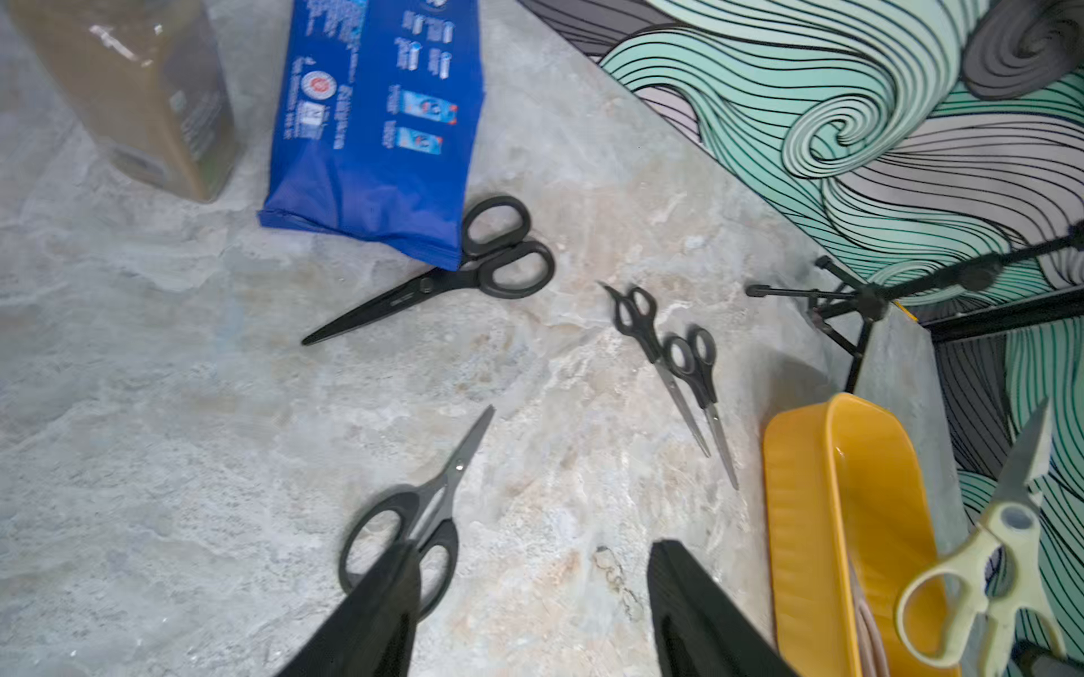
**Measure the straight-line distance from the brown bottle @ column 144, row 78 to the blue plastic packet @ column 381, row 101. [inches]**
4.3 inches.

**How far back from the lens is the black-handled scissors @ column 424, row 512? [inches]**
8.3 inches.

